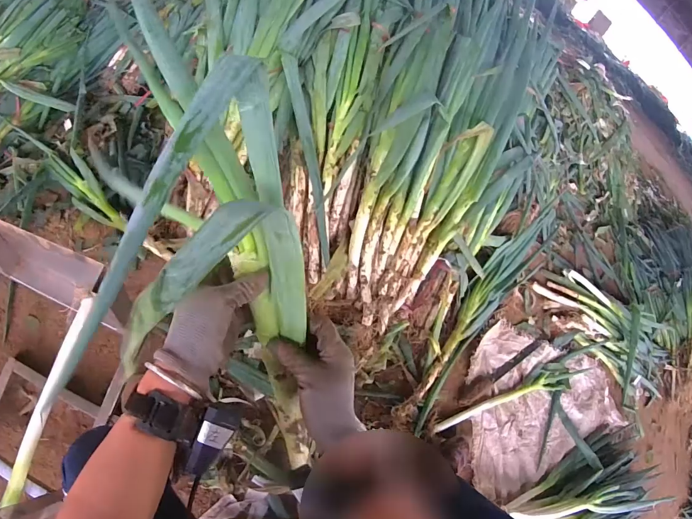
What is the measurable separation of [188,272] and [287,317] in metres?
0.144

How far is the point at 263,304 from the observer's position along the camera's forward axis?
37.5cm

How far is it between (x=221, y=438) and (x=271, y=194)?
0.740ft

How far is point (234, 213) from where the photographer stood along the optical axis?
0.937 ft

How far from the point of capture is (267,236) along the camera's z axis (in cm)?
36.0

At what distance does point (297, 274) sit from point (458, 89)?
63.5 cm

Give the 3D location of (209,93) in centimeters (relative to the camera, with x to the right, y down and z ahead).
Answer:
(-10.9, -14.4, 29.1)

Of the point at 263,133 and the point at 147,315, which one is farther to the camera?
the point at 263,133

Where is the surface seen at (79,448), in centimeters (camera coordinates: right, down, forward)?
(-25.4, 18.0, 27.4)

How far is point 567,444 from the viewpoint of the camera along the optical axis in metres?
1.094

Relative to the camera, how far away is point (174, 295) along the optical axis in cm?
24.8

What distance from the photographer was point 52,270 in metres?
0.476

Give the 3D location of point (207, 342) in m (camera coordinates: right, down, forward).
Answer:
(-0.119, 0.071, 0.314)

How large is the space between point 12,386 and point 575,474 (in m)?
1.687

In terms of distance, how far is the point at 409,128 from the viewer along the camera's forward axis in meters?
0.716

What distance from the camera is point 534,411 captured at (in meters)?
1.100

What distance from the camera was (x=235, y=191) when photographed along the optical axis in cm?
35.4

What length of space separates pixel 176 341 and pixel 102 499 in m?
0.152

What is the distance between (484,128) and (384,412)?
70.8cm
